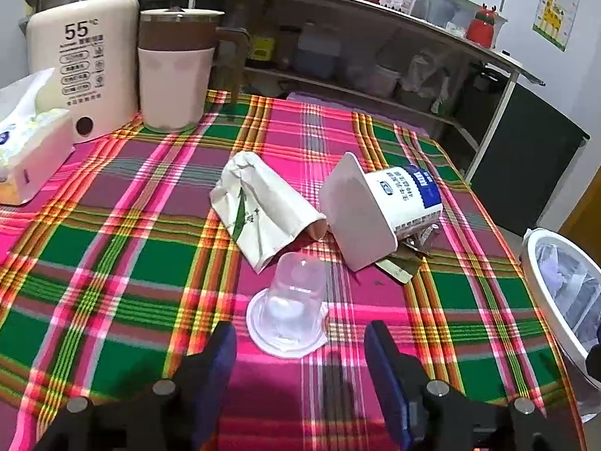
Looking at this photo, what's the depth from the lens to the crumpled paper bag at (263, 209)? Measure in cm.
Maybe 19.5 centimetres.
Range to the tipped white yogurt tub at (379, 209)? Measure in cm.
The tipped white yogurt tub at (379, 209) sits about 16.1 centimetres away.
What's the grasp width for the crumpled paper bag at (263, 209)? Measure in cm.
Close to 5.2 centimetres.
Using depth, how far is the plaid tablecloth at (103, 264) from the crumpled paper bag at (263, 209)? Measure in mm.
Approximately 110 millimetres.
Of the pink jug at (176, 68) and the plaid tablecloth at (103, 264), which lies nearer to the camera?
The plaid tablecloth is closer to the camera.
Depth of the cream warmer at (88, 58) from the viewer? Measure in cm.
Around 20.9 centimetres.
